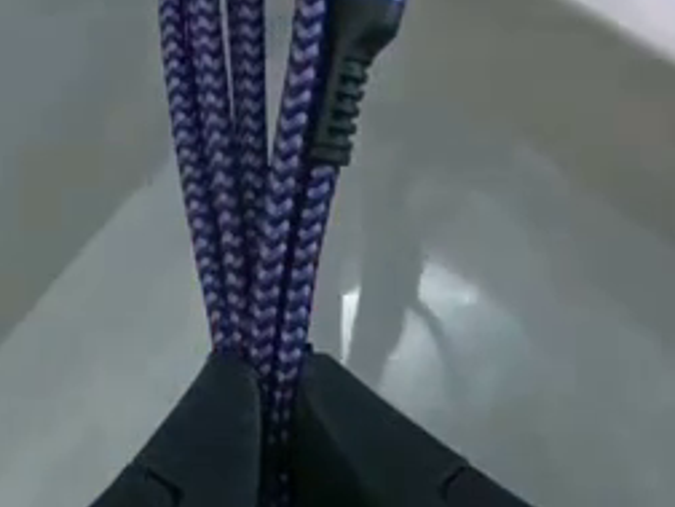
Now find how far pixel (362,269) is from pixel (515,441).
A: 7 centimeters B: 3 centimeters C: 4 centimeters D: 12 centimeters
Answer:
C
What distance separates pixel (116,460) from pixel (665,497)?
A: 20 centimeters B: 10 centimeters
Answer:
B
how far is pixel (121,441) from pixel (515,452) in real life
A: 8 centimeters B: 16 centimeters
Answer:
A
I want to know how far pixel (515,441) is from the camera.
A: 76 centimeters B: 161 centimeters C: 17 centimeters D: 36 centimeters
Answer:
C
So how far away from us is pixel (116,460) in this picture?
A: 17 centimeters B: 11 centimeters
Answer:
A
